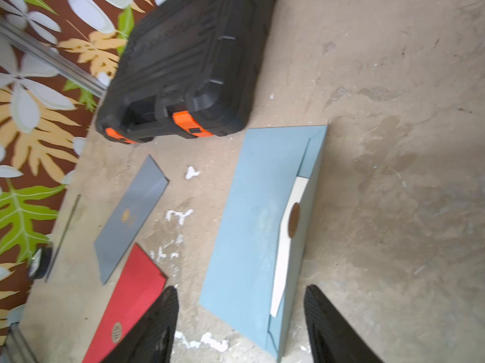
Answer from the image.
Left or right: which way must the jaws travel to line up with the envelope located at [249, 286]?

right

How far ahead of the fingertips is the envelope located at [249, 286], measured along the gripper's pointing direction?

0.087 m

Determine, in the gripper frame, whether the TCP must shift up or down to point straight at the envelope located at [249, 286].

down

